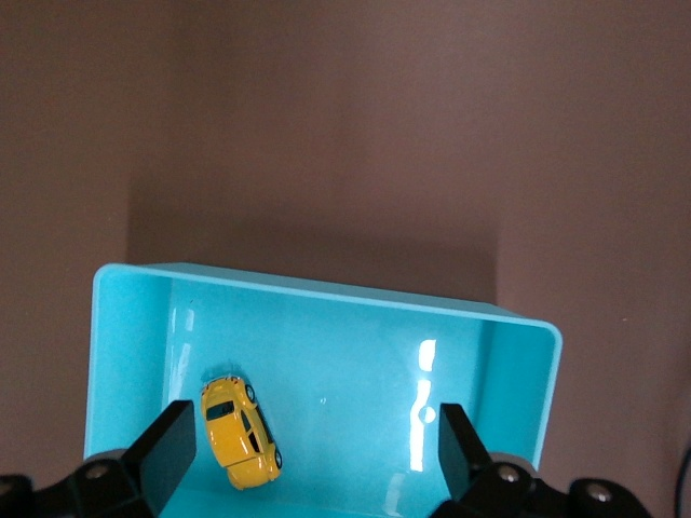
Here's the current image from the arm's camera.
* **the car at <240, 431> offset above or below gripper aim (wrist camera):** 110 mm down
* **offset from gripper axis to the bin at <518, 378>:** 146 mm to the right; 51 mm down
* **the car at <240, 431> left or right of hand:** left
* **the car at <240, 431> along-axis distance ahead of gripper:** 186 mm
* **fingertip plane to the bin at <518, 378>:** 156 mm
